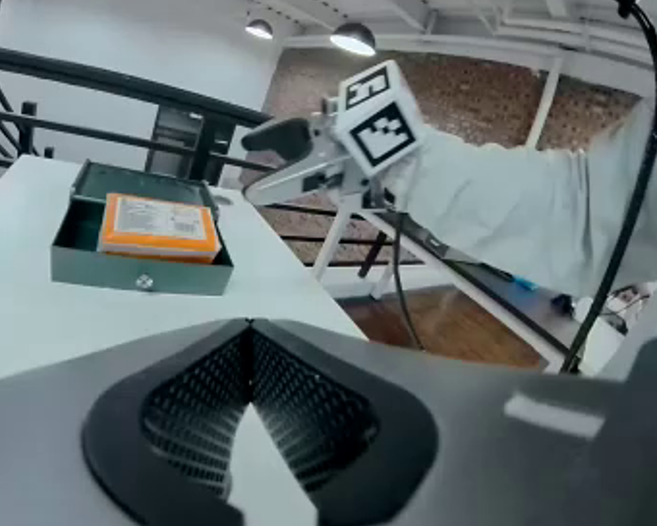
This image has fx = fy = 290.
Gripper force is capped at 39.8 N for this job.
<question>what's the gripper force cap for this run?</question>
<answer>The gripper force cap is 39.8 N.</answer>
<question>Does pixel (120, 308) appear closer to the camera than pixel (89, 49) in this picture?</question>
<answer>Yes.</answer>
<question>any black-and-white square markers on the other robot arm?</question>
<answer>Yes, there are.</answer>
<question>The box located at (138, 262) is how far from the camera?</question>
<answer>0.314 m.</answer>
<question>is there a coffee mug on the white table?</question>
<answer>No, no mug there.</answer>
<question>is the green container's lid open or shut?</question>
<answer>The lid is open.</answer>
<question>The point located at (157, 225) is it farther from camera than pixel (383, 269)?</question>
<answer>No.</answer>
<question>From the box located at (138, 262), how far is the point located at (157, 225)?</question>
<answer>0.056 m.</answer>
